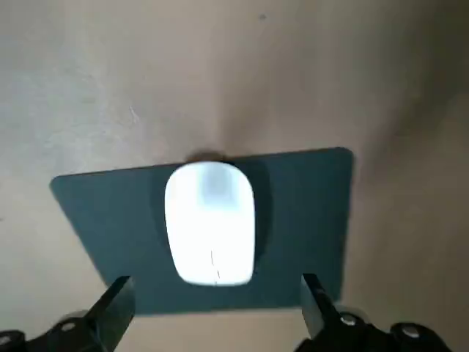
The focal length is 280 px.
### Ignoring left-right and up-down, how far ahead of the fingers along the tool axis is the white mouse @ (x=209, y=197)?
2.7 centimetres

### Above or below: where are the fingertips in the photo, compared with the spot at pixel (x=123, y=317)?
above

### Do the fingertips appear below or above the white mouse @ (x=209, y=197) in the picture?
below

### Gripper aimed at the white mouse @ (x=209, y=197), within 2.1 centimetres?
nope

